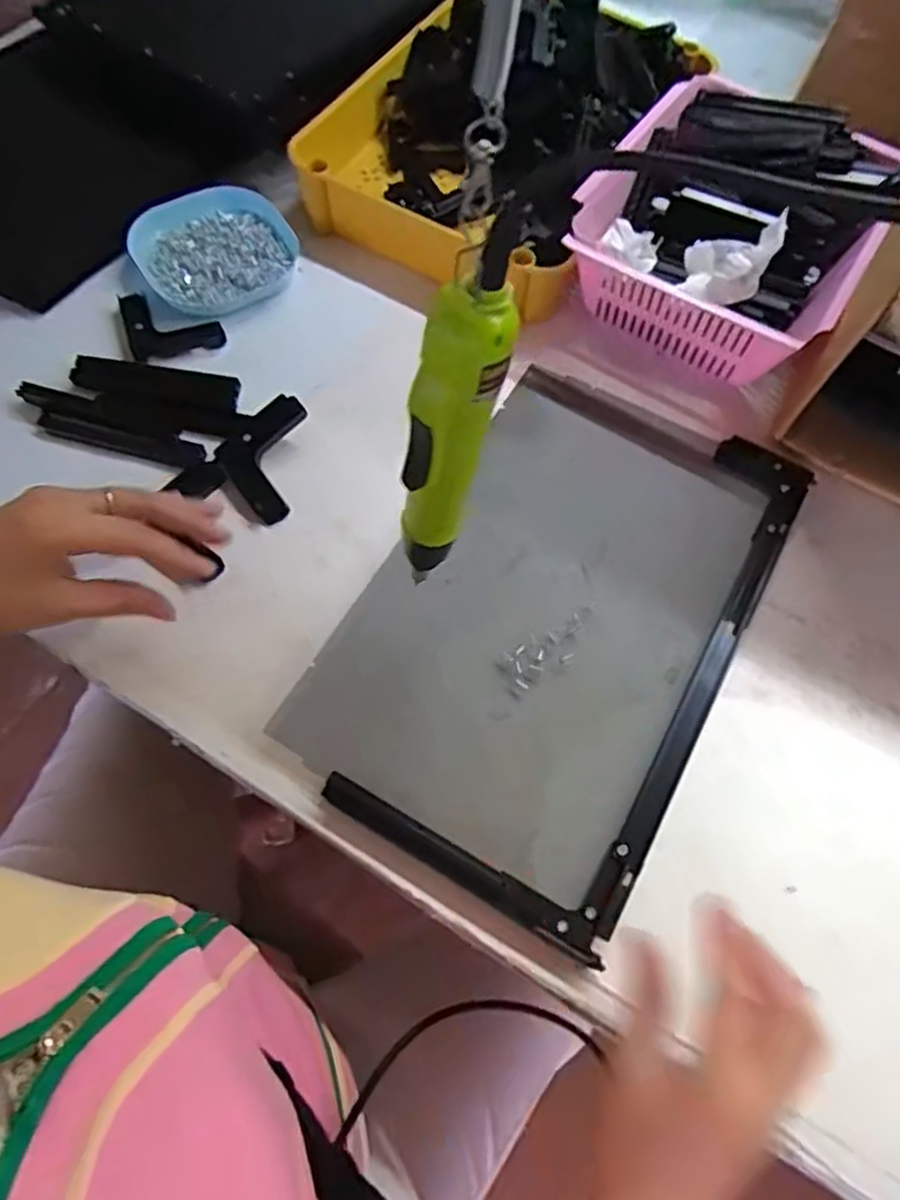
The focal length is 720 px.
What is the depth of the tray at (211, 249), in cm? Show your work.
Edge pixels: (137, 290), (290, 226)
True size ≈ 14.4 cm
Apparent size = √((290 − 137)² + (290 − 226)²) = 166 px
Distance from the camera = focal length × true size / apparent size = 720 × 14.4 / 166 = 62.5 cm
